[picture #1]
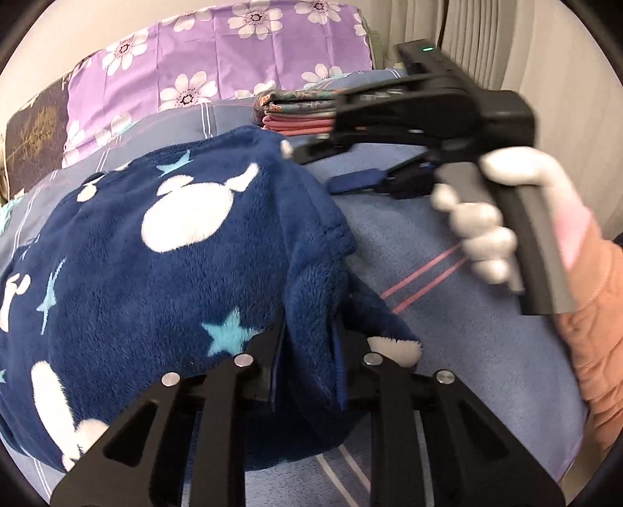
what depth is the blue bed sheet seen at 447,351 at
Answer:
12.6 centimetres
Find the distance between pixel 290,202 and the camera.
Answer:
14.2 centimetres
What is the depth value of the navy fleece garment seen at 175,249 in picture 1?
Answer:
11.9 centimetres
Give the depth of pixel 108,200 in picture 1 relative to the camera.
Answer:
15.5 centimetres
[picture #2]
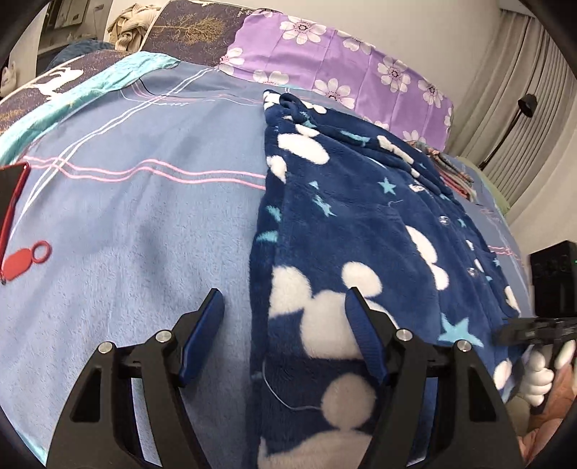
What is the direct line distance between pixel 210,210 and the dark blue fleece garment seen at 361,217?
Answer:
12.7 centimetres
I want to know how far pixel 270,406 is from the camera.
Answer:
7.6 centimetres
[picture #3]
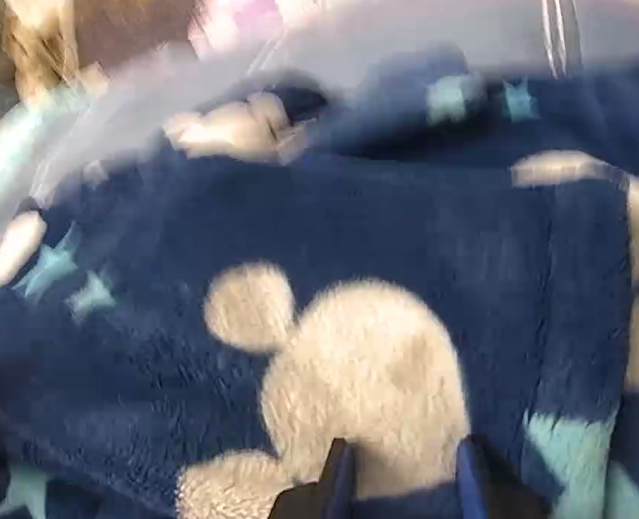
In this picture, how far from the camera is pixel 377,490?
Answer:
9.4 centimetres
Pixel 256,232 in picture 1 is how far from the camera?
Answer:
13.0 centimetres
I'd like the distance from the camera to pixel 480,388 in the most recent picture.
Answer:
9.9 centimetres
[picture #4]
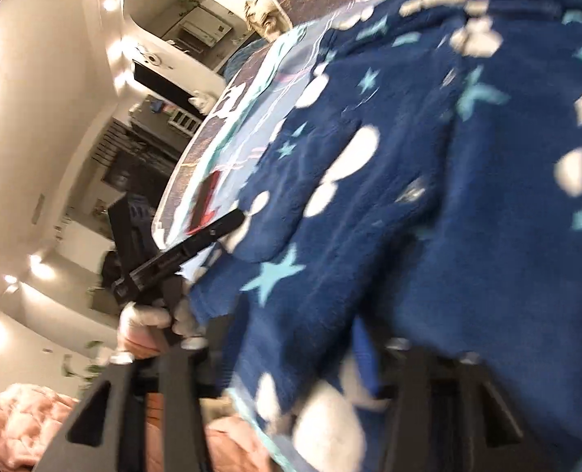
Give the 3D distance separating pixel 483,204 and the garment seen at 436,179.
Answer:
2.9 centimetres
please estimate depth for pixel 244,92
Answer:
79.9 centimetres
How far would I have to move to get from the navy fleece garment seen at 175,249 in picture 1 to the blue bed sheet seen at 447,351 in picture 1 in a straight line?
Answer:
17.5 centimetres
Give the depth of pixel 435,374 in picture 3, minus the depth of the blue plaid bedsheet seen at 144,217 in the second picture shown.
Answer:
-2.8 centimetres
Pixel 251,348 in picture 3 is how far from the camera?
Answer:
12.1 centimetres
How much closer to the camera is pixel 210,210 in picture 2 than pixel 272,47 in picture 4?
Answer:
60.8 centimetres
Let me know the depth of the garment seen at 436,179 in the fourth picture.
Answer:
10.2 centimetres
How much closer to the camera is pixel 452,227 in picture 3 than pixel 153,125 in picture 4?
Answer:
366.8 centimetres
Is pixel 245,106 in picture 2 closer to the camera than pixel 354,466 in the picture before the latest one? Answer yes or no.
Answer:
no
